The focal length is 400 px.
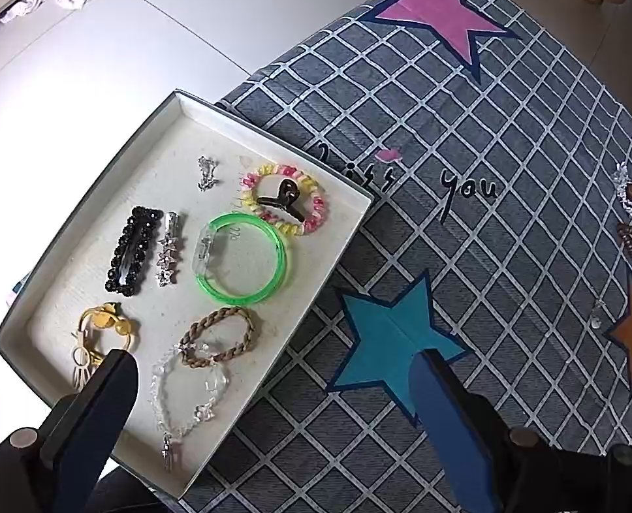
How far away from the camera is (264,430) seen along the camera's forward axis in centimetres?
30.8

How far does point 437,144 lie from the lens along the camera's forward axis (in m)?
0.393

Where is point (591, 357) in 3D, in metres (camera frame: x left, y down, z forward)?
(-0.307, 0.111, 0.358)

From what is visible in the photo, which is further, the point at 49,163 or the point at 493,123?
the point at 49,163

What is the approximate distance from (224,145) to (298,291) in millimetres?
154

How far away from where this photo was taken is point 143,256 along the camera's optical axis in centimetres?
31.8

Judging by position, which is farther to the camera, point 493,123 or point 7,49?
point 7,49

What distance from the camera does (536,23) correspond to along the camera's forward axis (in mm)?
482

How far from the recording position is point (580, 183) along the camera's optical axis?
40.9cm

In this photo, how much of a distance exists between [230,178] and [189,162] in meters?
0.043

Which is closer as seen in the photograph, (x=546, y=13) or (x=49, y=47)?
(x=49, y=47)

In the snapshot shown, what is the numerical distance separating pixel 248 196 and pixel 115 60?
1021mm

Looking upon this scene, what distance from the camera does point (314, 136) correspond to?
1.236 ft

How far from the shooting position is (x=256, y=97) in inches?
14.99

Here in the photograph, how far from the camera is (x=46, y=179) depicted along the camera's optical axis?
0.903 m

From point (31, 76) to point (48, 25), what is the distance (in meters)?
0.249

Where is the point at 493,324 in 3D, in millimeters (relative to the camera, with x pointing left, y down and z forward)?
(-170, 64, 353)

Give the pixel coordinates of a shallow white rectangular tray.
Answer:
(179, 110)
